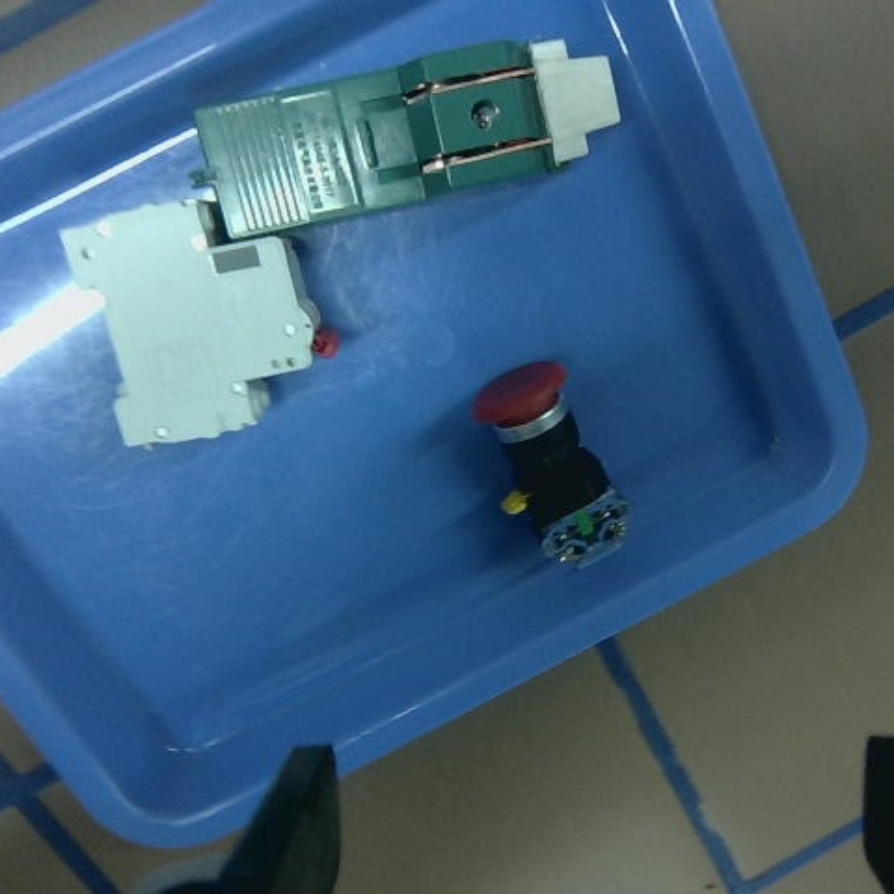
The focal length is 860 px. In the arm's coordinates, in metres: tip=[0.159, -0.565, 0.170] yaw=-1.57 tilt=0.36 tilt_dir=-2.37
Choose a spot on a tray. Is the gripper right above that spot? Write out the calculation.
Tray: pixel (183, 613)
Where the gripper would land: (441, 443)
Error right in the picture ≈ -0.099 m
Error up in the picture ≈ -0.057 m
Picture right, in the arm's axes = (cos(yaw), sin(yaw)) = (cos(-1.57), sin(-1.57)) = (0.001, -1.000)
Picture up, in the arm's axes = (-sin(yaw), cos(yaw)) = (1.000, 0.001)
Move = error right × picture right + error up × picture up = -0.099 × (0.001, -1.000) + (-0.057) × (1.000, 0.001) = (-0.057, 0.099) m
New position = tip + move = (0.159, -0.565) + (-0.057, 0.099) = (0.102, -0.466) m
Length of the move = √((-0.057)² + 0.099²) = 0.114 m
Lined up (within 0.02 m)? 0.114 ≥ 0.02, so no
